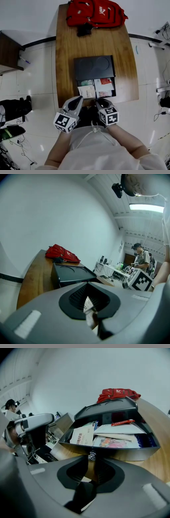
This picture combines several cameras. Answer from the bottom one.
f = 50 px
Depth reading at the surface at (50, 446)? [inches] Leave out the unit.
79.8
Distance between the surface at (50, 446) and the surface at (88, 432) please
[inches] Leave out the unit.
98.3
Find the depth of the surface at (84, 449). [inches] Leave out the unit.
4.6
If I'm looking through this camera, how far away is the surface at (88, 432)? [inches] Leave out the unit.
6.1
